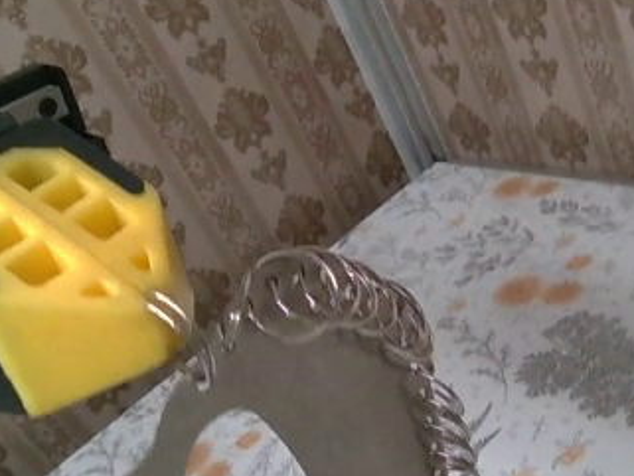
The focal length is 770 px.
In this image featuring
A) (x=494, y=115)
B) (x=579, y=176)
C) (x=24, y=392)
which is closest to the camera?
(x=24, y=392)

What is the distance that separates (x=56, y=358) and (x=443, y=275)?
1.832 feet

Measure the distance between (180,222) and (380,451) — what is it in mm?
673

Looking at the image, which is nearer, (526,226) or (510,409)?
(510,409)

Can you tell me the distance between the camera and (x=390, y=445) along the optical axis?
0.18 metres

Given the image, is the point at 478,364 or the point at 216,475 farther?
the point at 216,475

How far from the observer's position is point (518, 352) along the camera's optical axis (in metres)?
0.56

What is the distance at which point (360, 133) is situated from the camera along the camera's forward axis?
3.044 feet

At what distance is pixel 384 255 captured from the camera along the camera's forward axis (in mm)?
779

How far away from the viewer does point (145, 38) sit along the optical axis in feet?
2.58

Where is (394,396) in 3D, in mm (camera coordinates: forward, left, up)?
(181, -18, -37)

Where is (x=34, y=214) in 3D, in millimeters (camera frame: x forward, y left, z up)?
(179, 63, 5)

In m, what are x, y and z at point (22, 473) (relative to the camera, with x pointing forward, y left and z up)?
(0.786, 0.295, -0.237)

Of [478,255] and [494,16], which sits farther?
[494,16]

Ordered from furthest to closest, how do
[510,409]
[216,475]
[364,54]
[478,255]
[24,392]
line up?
1. [364,54]
2. [478,255]
3. [216,475]
4. [510,409]
5. [24,392]

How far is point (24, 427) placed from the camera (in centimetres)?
78.1

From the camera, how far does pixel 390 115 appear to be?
3.057 feet

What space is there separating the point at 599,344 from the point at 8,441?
57.6cm

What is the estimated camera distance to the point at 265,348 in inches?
6.73

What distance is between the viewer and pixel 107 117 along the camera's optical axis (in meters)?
0.78

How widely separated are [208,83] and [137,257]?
67.2 centimetres

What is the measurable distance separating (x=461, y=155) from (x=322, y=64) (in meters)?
0.20

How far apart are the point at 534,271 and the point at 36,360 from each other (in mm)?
529
